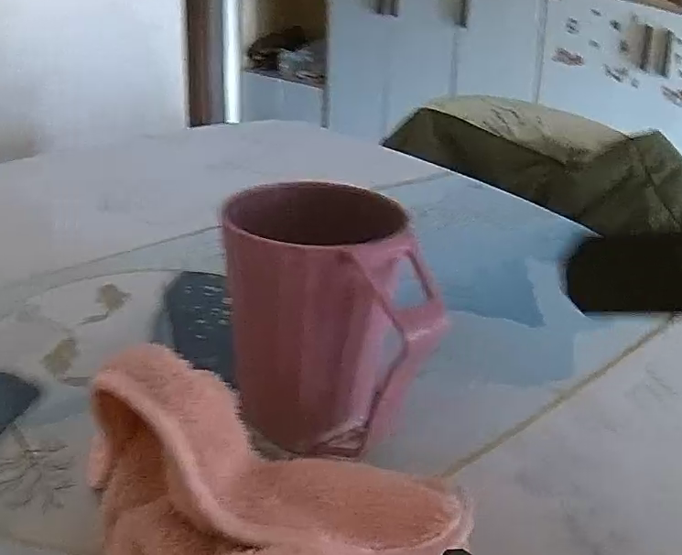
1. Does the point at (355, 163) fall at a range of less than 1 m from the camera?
Yes
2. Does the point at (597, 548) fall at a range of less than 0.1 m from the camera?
No
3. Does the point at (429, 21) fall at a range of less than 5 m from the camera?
Yes
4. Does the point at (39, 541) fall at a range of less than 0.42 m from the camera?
Yes
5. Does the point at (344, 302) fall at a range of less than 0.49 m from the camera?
Yes
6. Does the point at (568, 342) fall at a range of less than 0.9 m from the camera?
Yes
